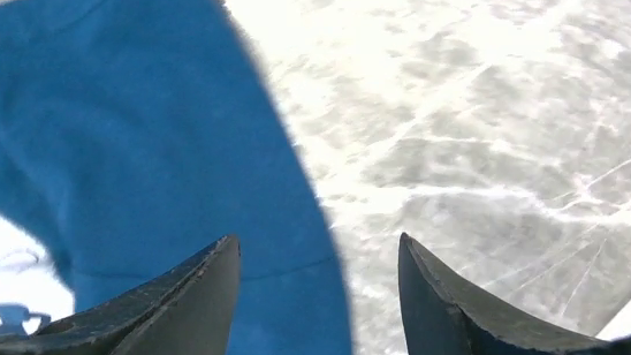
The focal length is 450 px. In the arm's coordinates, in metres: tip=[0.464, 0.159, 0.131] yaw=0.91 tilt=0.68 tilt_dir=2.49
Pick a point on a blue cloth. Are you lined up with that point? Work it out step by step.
Blue cloth: at (120, 129)
Going straight down, the gripper lands at: (327, 183)
Error right in the image ≈ -0.111 m
Error up in the image ≈ 0.032 m
Image right, in the arm's axes = (cos(yaw), sin(yaw)) = (cos(0.91), sin(0.91)) = (0.614, 0.790)
Image up, in the arm's axes = (-sin(yaw), cos(yaw)) = (-0.790, 0.614)
Move = error right · image right + error up · image up = -0.111 · (0.614, 0.790) + 0.032 · (-0.790, 0.614) = (-0.093, -0.068) m
New position = tip + move = (0.464, 0.159) + (-0.093, -0.068) = (0.371, 0.091) m
Distance to move = √((-0.093)² + (-0.068)²) = 0.115 m
Lined up (within 0.02 m)? 0.115 ≥ 0.02, so no
